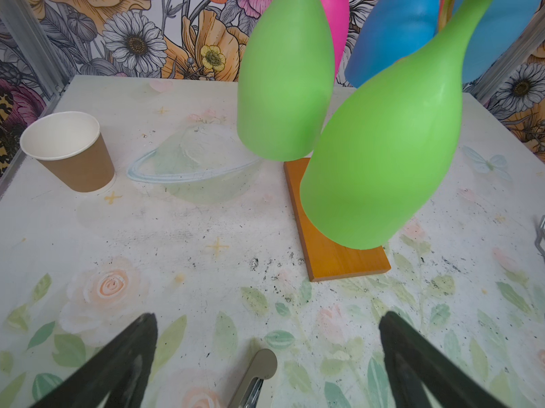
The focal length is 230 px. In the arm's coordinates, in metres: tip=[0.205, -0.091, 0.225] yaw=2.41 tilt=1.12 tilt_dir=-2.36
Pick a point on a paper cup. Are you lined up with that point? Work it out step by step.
Paper cup: at (63, 140)
Spot straight below the gripper: (243, 365)
Error right in the image ~ -0.281 m
Error up in the image ~ 0.252 m
Image right, in the arm's axes = (cos(yaw), sin(yaw)) = (cos(2.41), sin(2.41)) = (-0.744, 0.668)
Image up, in the arm's axes = (-sin(yaw), cos(yaw)) = (-0.668, -0.744)
Move = error right * image right + error up * image up = -0.281 * (-0.744, 0.668) + 0.252 * (-0.668, -0.744) = (0.041, -0.375) m
Goal = tip + move = (0.205, -0.091) + (0.041, -0.375) = (0.246, -0.466) m
Distance to move = sqrt(0.041**2 + (-0.375)**2) = 0.377 m
Lined up (within 0.02 m)? 0.377 >= 0.02, so no
